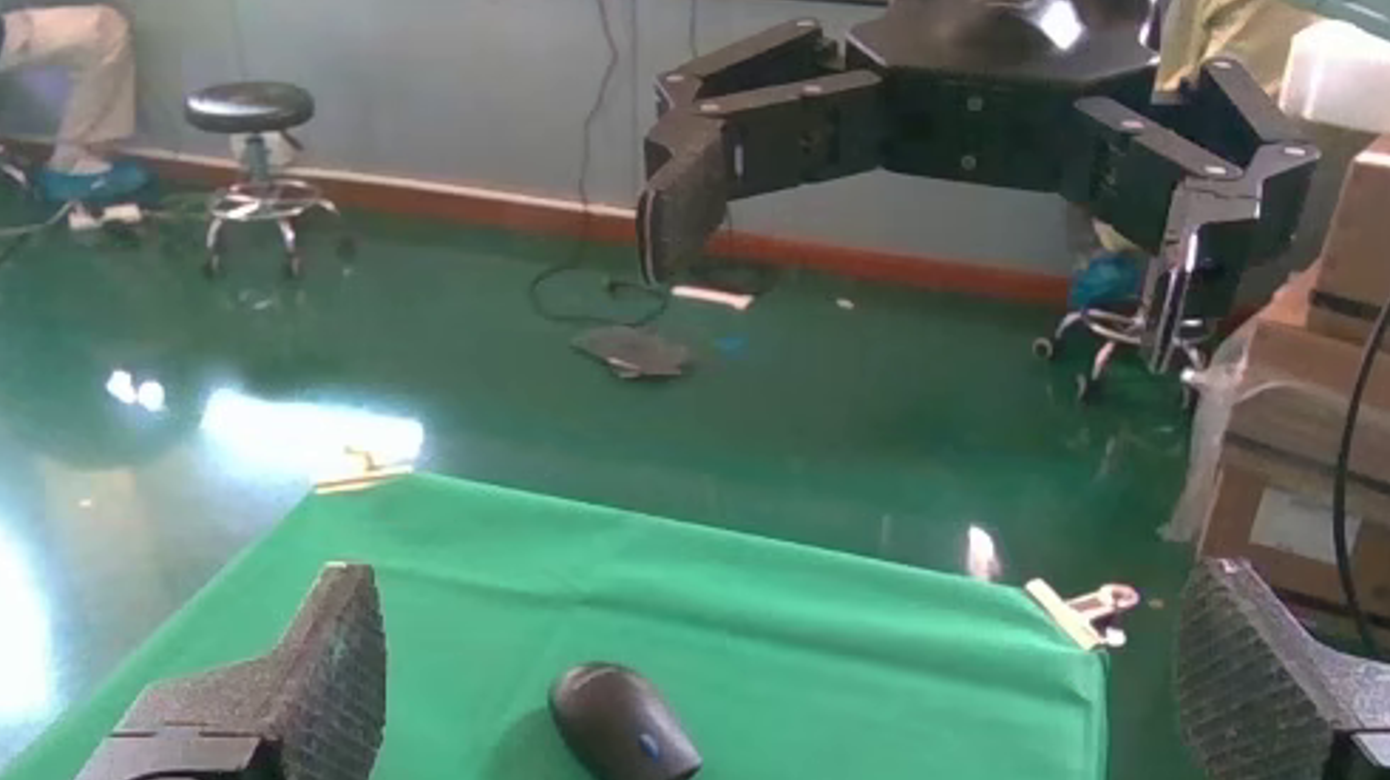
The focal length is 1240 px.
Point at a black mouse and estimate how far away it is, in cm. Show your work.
Pixel: (625, 730)
Edges: (580, 760), (663, 701)
Apparent size = √((663 − 580)² + (760 − 701)²) = 102 px
True size ≈ 5.7 cm
Distance from the camera = focal length × true size ÷ apparent size = 1240 × 5.7 ÷ 102 = 69.3 cm
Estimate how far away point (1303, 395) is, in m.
1.691
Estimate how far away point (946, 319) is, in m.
2.859
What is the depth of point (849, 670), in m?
0.765
